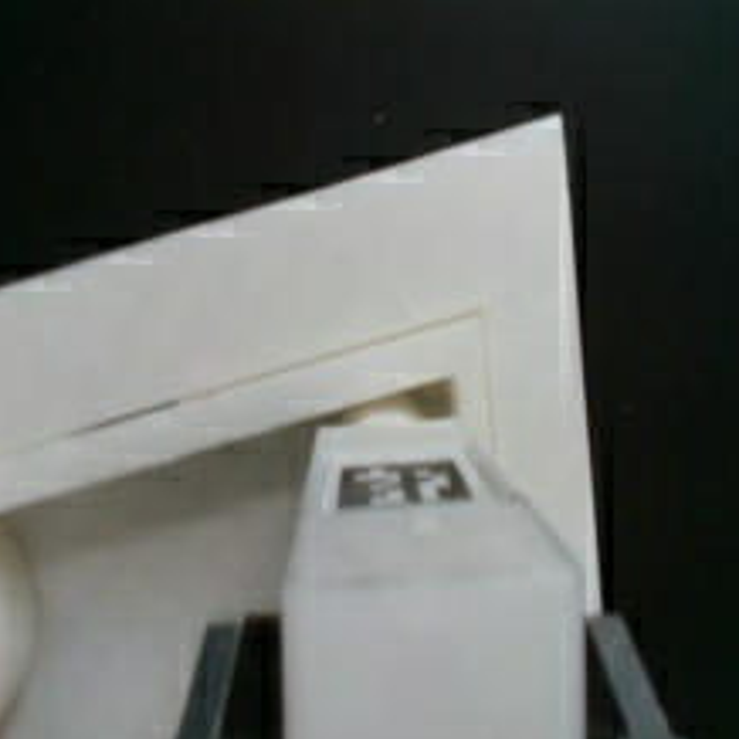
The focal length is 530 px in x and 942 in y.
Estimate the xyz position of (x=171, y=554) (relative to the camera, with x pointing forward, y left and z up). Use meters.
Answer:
(0.152, 0.056, -0.029)

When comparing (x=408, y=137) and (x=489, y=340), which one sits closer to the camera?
(x=489, y=340)

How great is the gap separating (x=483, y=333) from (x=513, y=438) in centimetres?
1.5

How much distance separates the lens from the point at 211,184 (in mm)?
144

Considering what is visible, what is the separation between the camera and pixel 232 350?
120mm

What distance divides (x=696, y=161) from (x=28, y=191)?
17.8cm

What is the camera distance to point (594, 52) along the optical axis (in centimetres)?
13.9

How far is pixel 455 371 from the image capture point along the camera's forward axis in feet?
0.389

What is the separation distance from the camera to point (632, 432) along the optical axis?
0.482ft

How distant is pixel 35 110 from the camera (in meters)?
0.143

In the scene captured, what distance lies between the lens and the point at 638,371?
14.6cm

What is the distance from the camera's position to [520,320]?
0.117m

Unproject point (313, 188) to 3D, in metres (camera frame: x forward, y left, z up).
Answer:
(0.143, 0.015, 0.027)

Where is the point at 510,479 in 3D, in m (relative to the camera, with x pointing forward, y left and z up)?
(0.120, -0.032, -0.014)

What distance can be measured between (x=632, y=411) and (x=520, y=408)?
47mm

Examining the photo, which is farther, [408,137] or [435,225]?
[408,137]

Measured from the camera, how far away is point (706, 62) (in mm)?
138

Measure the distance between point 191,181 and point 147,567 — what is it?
6.2 cm

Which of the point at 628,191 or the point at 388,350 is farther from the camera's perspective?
the point at 628,191

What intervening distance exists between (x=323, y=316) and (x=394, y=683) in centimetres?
6.8

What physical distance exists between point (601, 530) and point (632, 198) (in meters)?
0.052
